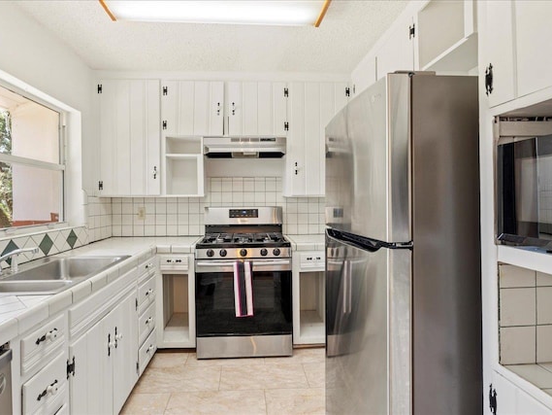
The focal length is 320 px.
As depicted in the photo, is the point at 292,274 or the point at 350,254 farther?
the point at 292,274

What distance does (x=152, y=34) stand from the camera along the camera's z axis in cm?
219

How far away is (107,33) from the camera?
2177 mm

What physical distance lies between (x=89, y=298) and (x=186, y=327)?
1511mm

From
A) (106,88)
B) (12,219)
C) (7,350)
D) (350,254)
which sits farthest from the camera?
(106,88)

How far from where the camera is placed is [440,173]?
3.60 feet

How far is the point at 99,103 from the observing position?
2.79m

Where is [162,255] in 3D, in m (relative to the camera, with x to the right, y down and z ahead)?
(-0.95, 0.40, 2.60)

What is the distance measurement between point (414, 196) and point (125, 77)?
275 cm

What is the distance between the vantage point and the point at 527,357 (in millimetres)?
977

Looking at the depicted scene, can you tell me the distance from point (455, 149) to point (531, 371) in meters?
0.71

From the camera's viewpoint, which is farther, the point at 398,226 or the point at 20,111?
the point at 20,111

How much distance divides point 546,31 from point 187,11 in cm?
171

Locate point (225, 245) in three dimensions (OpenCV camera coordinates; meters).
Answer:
(-0.41, 0.31, 2.55)

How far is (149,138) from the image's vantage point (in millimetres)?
2829

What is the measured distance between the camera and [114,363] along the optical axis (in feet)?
5.72

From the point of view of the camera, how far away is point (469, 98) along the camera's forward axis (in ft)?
3.62

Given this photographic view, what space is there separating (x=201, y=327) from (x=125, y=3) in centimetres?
227

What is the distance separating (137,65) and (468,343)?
2.99 metres

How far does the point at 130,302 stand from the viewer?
79.1 inches

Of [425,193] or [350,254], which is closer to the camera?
[425,193]

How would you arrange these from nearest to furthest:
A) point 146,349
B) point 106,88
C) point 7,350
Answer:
1. point 7,350
2. point 146,349
3. point 106,88

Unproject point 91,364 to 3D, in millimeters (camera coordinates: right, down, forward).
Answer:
(-882, 751, 1478)
